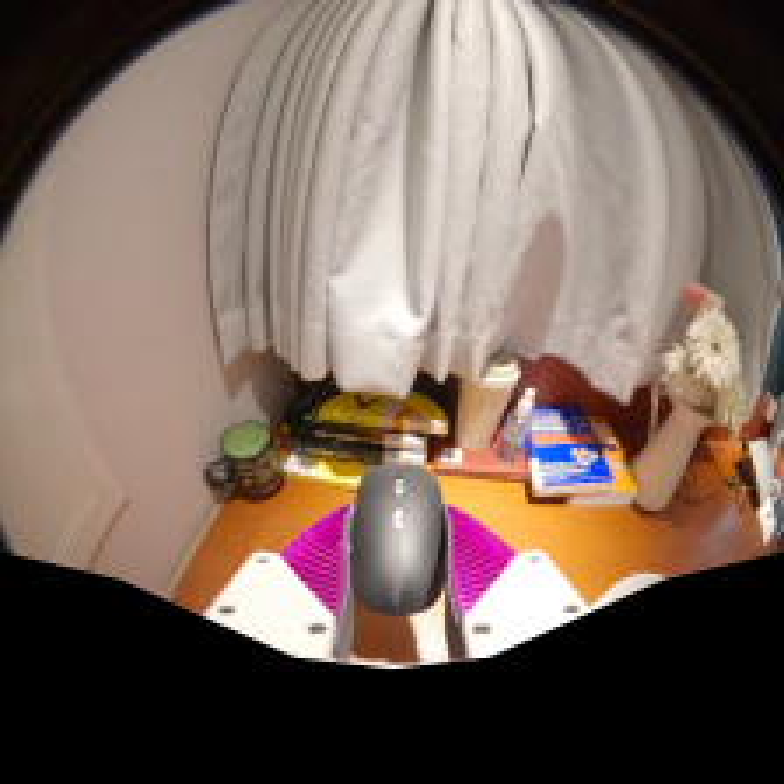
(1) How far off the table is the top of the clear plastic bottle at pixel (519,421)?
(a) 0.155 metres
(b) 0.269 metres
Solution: (a) 0.155 metres
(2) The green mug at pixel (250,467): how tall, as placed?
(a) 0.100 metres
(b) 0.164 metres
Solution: (a) 0.100 metres
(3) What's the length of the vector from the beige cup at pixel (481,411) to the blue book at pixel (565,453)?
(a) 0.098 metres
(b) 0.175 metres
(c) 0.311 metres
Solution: (b) 0.175 metres
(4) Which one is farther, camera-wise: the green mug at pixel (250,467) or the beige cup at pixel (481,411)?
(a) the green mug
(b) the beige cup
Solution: (b) the beige cup
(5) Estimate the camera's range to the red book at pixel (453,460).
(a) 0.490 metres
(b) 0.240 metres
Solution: (a) 0.490 metres
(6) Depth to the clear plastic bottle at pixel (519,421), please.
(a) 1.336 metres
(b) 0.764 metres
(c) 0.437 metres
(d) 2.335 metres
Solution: (c) 0.437 metres
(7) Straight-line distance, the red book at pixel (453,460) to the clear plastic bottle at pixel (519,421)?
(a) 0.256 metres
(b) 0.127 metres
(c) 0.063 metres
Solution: (b) 0.127 metres
